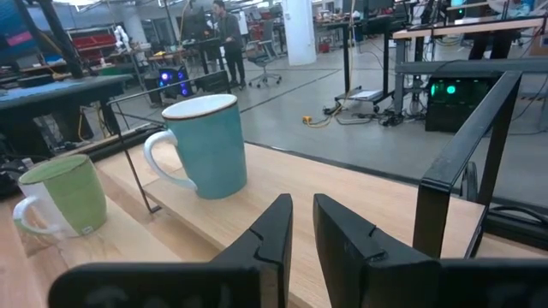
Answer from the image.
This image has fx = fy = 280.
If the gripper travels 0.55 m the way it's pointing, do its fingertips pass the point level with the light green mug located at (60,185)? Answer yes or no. Yes.
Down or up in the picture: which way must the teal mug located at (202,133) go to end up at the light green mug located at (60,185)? Down.
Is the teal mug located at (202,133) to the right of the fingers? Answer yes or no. No.
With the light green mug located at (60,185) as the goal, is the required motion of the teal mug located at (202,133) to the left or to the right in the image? Left.
